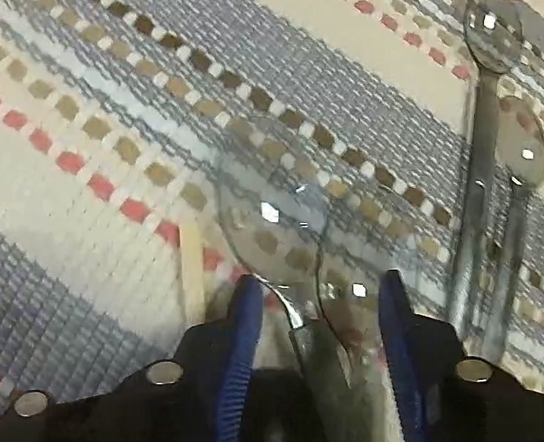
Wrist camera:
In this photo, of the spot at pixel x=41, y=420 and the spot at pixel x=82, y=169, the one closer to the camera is the spot at pixel x=41, y=420.
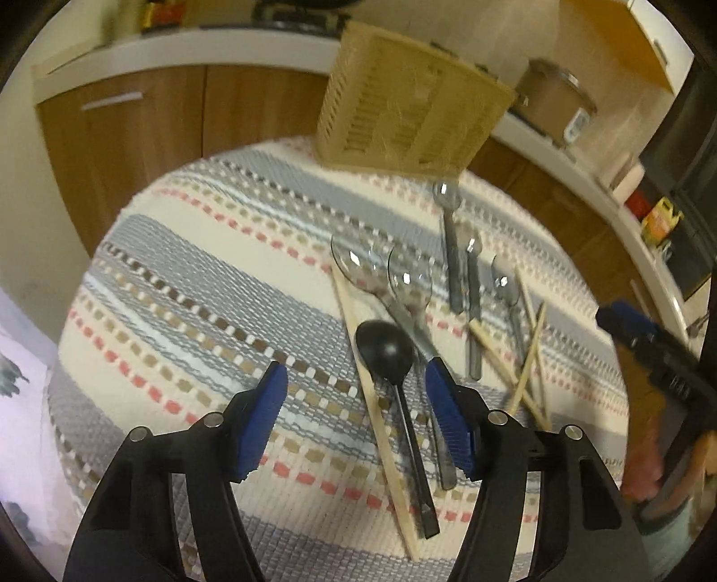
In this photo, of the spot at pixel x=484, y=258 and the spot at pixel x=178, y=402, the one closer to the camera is the spot at pixel x=178, y=402.
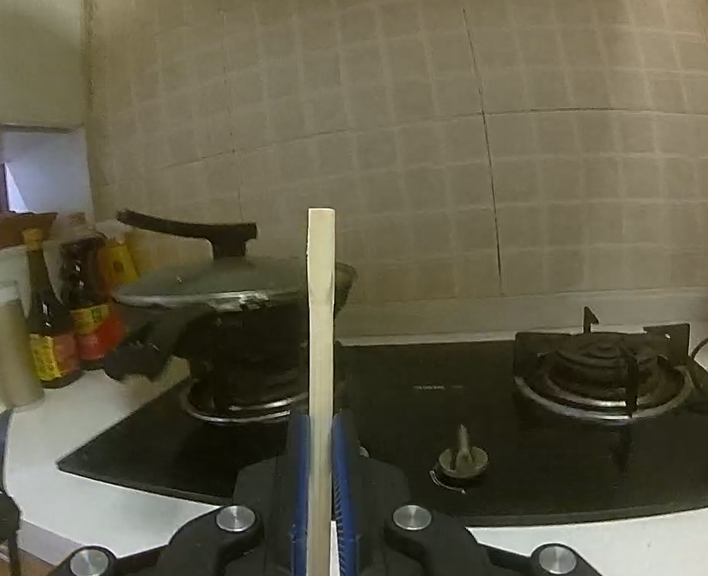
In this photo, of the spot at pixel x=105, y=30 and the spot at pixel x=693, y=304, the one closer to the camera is the spot at pixel x=693, y=304.
